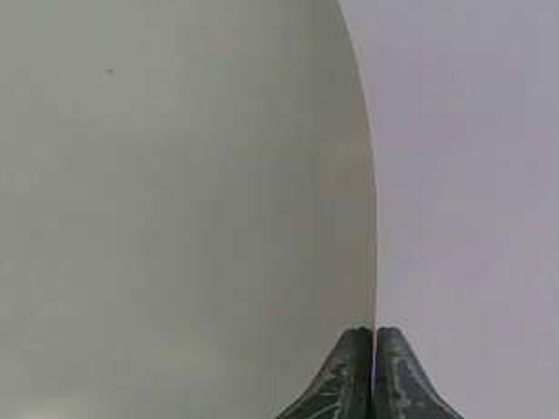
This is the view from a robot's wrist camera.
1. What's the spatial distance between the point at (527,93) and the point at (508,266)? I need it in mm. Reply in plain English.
It comes to 134 millimetres.
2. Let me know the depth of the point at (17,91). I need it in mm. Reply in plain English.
Roughly 195 millimetres.
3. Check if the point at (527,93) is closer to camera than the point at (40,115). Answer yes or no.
No
